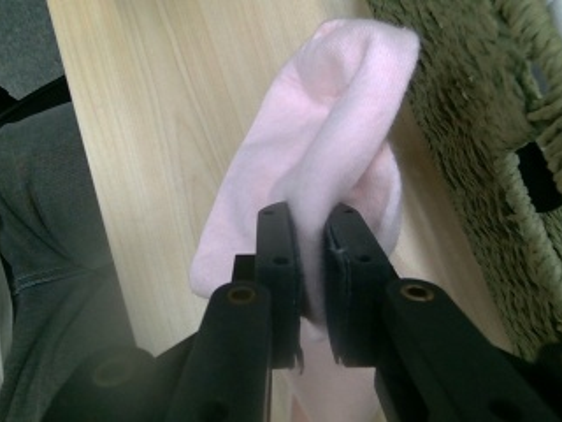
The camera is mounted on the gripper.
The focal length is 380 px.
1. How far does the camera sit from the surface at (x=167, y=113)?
The camera is 9.5 inches from the surface at (x=167, y=113).
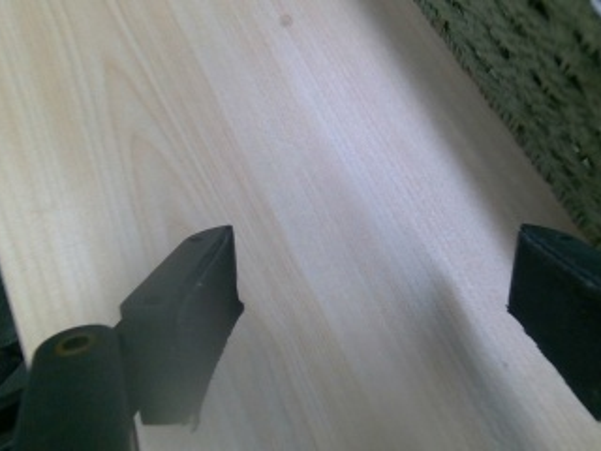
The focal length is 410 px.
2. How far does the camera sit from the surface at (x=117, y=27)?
The camera is 7.7 inches from the surface at (x=117, y=27).
